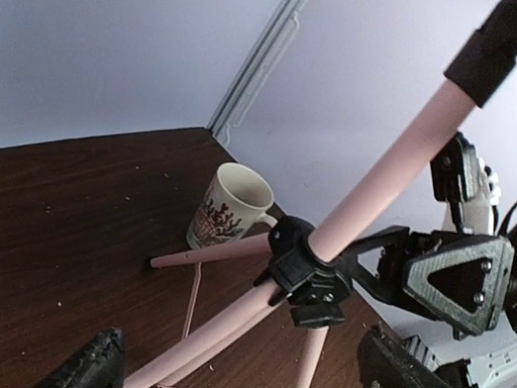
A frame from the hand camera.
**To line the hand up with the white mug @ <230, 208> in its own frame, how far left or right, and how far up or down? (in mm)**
18 mm to the left, 137 mm down

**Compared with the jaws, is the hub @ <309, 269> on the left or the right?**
Right

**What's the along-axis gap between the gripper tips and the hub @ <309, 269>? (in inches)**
~2.7 in

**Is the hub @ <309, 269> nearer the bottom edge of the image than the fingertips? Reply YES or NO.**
NO

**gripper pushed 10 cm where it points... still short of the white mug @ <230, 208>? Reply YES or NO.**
YES

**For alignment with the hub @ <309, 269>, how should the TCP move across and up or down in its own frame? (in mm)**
34 mm to the right, 25 mm down

